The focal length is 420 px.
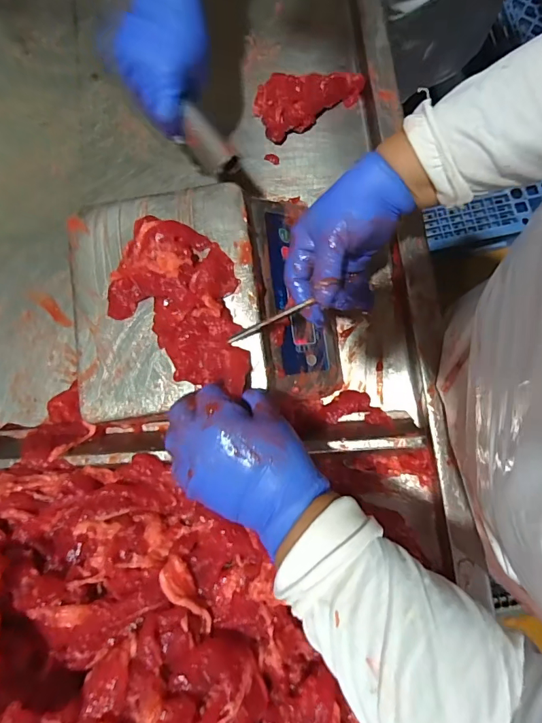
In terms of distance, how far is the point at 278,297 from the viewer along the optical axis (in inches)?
18.15

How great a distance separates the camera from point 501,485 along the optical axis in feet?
0.794

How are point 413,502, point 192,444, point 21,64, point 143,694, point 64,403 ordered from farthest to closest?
point 21,64
point 64,403
point 413,502
point 143,694
point 192,444

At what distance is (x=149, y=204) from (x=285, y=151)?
0.706ft

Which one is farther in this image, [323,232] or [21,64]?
[21,64]

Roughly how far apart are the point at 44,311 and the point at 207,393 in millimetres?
348

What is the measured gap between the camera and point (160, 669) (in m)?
0.394

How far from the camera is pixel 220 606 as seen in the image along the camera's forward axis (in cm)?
43.5

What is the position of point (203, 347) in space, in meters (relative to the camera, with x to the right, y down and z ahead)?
(-0.058, -0.016, 0.408)

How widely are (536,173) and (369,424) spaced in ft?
1.007

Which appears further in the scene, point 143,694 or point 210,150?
point 210,150

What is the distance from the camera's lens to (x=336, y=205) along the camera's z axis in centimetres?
36.3

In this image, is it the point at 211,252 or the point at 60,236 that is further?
the point at 60,236

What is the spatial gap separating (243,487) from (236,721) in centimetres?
20.6

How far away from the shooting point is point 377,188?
0.340m

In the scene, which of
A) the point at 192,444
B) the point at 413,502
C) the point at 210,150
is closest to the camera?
the point at 192,444

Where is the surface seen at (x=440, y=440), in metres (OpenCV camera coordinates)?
(0.192, 0.084, 0.455)

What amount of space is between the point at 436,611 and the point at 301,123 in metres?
0.544

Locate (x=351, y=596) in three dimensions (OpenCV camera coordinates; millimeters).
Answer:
(55, 146, 276)

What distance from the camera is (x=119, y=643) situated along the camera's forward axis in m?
0.405

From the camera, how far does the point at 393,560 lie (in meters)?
0.287

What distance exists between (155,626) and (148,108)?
499mm

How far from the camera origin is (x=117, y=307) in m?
0.436
